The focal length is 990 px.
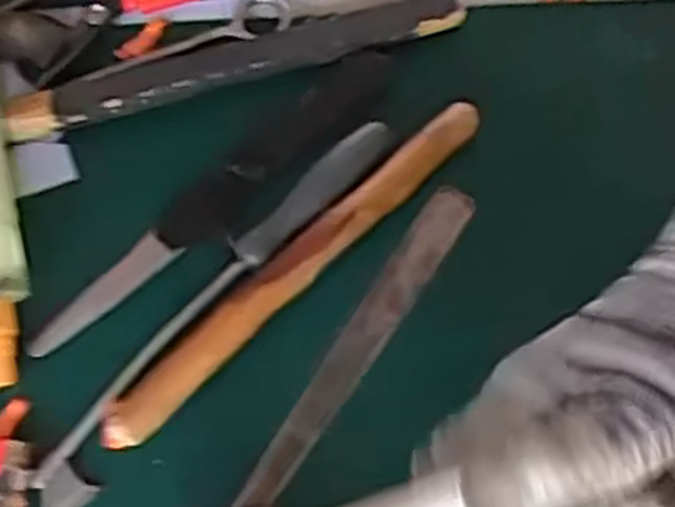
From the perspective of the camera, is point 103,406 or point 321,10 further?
point 321,10

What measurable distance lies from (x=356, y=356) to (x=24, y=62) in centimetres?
24.6

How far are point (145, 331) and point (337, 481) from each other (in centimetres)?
17.8

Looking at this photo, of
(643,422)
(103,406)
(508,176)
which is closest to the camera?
(643,422)

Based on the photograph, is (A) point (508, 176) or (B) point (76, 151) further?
(A) point (508, 176)

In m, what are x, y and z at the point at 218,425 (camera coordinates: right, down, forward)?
(-0.059, 0.085, 0.492)

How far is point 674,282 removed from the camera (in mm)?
302

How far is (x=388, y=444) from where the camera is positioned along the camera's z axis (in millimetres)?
628

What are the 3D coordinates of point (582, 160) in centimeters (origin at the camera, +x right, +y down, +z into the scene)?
(14.8, -5.6, 59.7)

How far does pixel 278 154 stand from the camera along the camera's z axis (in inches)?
21.15

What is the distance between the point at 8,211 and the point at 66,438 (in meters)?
0.123

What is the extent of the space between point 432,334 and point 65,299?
0.766 ft

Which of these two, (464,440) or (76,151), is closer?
(464,440)

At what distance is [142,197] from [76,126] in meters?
0.057

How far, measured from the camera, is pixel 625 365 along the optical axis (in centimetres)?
28.6

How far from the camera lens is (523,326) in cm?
63.3

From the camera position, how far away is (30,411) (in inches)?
19.39

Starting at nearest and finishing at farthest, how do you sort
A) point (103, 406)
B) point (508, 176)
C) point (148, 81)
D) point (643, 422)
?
point (643, 422), point (103, 406), point (148, 81), point (508, 176)

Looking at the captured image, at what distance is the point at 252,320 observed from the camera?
49.4 cm

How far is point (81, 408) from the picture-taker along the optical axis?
49.7 cm

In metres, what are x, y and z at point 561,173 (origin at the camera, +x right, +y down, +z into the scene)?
(0.136, -0.049, 0.599)

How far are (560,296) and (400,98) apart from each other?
17.2 centimetres

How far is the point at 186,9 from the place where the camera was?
1.862 ft
